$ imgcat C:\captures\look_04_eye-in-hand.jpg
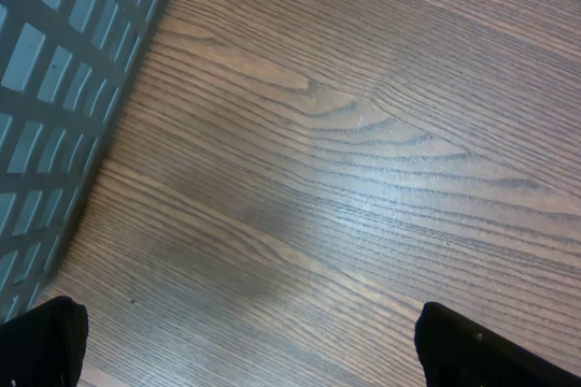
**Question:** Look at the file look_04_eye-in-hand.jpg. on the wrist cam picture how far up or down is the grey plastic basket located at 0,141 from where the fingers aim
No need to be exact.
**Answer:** I'd say 3 cm up.

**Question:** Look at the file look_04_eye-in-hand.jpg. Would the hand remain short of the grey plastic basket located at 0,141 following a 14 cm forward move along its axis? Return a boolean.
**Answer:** False

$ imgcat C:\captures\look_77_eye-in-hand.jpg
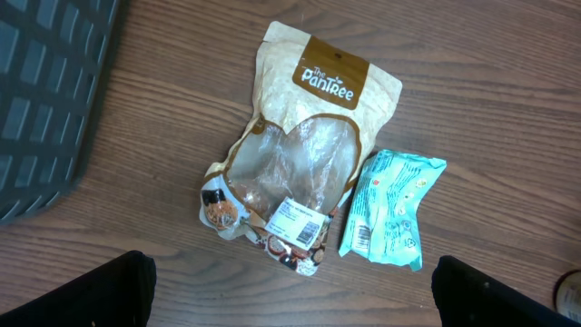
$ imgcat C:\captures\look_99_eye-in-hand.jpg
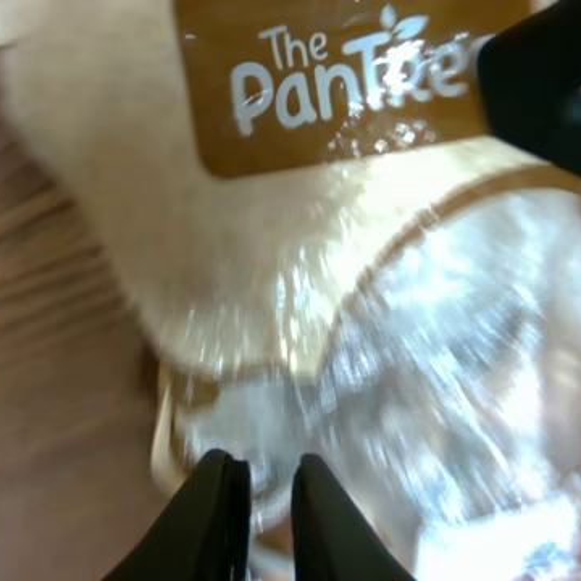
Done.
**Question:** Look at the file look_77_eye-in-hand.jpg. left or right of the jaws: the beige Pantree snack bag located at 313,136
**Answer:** For the beige Pantree snack bag located at 313,136, it's right.

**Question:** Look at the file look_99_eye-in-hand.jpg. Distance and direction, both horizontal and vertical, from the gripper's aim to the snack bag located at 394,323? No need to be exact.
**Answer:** You'd go 4 cm to the right and 0 cm up.

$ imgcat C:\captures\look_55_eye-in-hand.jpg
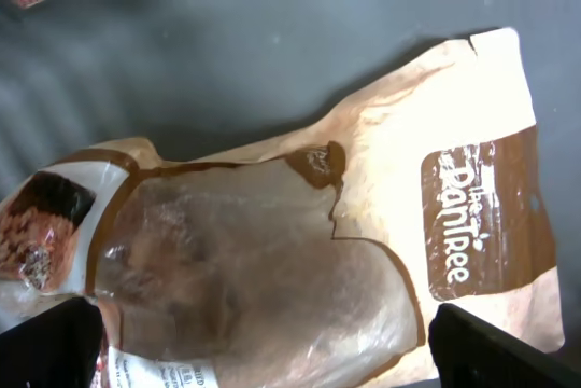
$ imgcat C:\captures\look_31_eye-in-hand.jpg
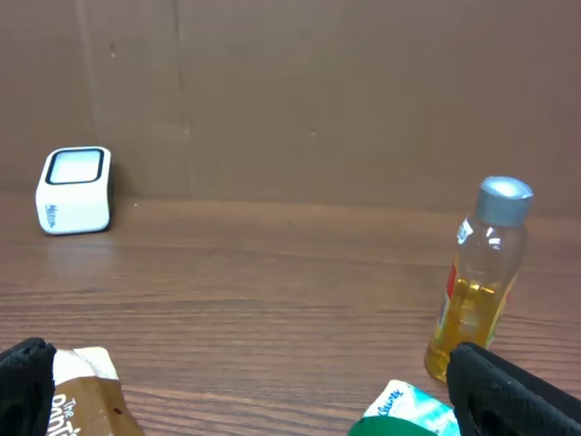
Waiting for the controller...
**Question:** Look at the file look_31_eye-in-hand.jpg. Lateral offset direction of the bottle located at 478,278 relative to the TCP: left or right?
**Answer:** Easy: right.

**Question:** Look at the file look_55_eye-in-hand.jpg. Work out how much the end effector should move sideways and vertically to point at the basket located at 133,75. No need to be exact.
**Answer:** Approximately 5 cm to the left and 5 cm up.

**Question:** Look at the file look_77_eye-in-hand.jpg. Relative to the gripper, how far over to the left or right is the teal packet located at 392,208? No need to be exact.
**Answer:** Approximately 10 cm to the right.

